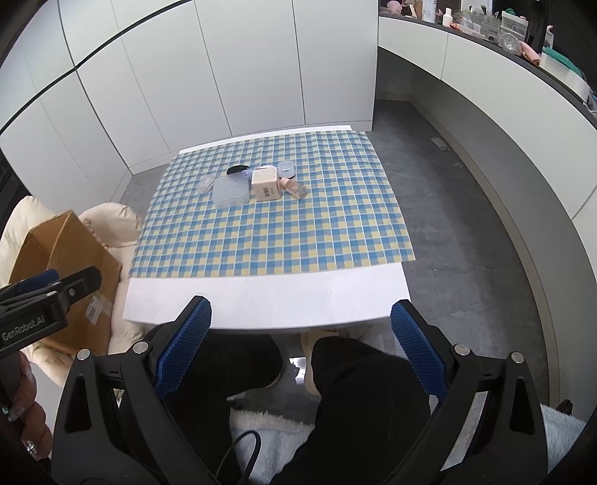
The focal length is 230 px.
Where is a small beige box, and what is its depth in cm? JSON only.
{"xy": [264, 181], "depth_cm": 43.2}
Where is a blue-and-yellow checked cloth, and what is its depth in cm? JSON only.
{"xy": [349, 223], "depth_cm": 42.1}
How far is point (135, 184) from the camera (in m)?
1.34
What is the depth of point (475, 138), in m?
0.99
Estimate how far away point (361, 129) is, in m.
1.36
